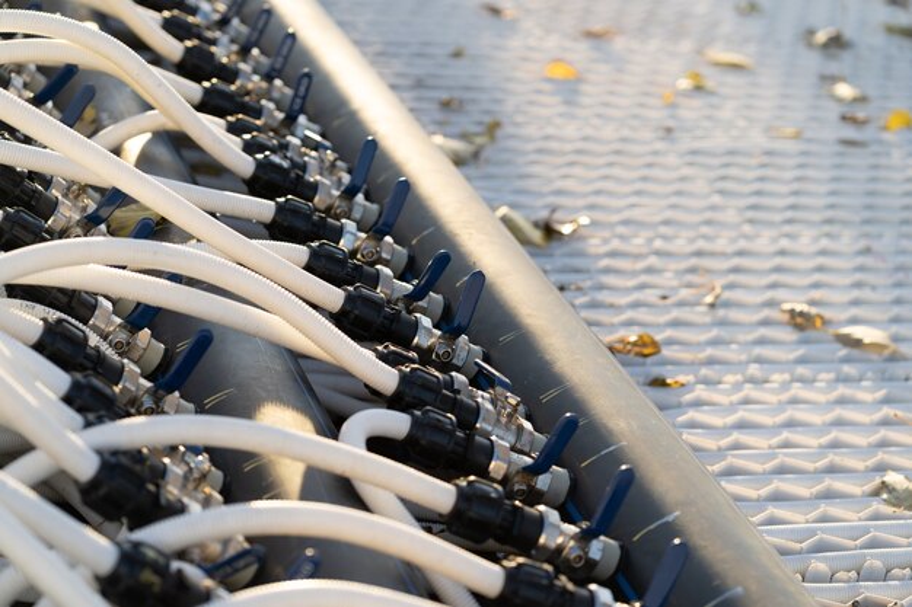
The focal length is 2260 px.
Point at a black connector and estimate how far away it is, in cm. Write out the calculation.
Pixel: (128, 489)
Edges: (91, 478), (182, 505)
Size in pixels = √((182 - 91)² + (505 - 478)²) = 95 px
True size ≈ 9.1 cm
Distance from the camera = focal length × true size / size in pixels = 2260 × 9.1 / 95 = 216.5 cm
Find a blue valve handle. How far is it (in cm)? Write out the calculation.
Pixel: (611, 502)
Edges: (592, 536), (631, 467)
Size in pixels = √((631 - 592)² + (536 - 467)²) = 79 px
True size ≈ 8.2 cm
Distance from the camera = focal length × true size / size in pixels = 2260 × 8.2 / 79 = 234.6 cm
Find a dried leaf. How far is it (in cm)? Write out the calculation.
Pixel: (866, 339)
Edges: (831, 332), (895, 345)
Size in pixels = √((895 - 831)² + (345 - 332)²) = 65 px
True size ≈ 9.6 cm
Distance from the camera = focal length × true size / size in pixels = 2260 × 9.6 / 65 = 333.8 cm
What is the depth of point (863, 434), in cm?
307.3
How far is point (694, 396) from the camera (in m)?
3.117
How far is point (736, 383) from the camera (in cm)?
318.4
